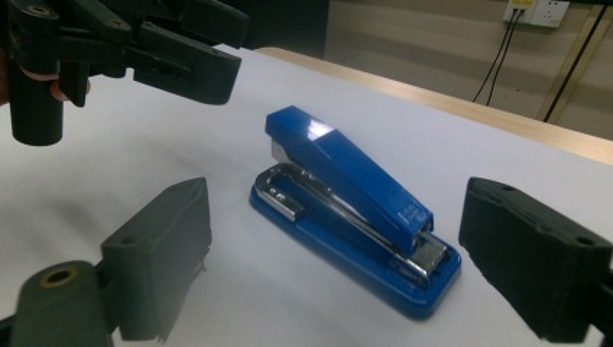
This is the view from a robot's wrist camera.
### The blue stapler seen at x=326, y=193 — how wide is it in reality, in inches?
I'd estimate 2.3 inches.

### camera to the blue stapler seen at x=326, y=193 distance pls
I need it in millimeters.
The depth is 184 millimeters.

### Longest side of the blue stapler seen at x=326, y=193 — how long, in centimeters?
Approximately 12.7 centimeters.

